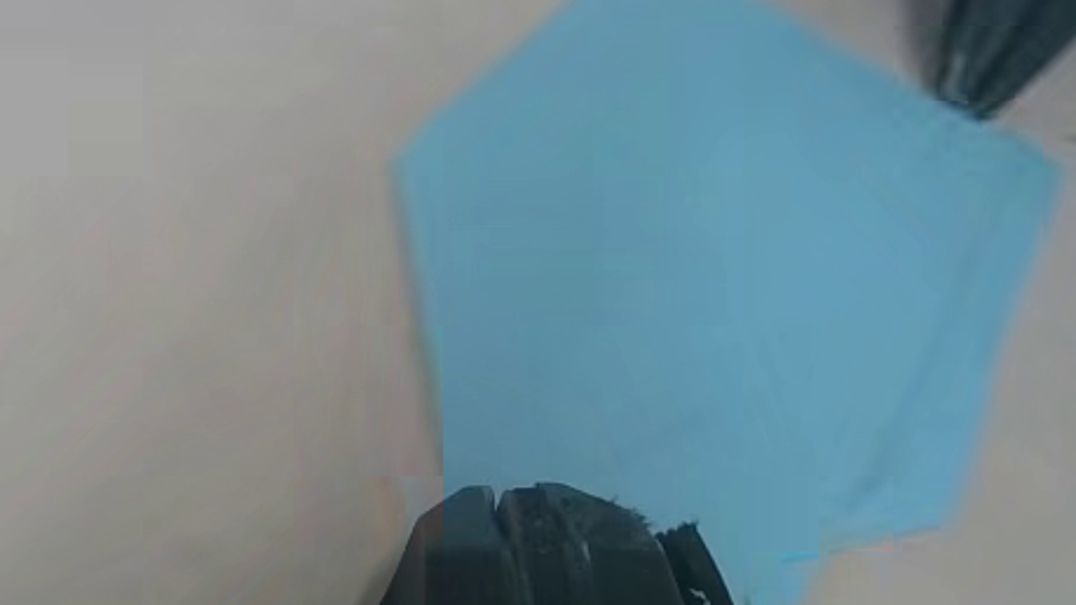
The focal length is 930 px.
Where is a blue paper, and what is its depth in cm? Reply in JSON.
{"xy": [720, 263], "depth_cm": 11.4}
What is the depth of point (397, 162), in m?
0.124
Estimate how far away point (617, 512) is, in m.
0.079
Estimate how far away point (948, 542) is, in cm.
10.3
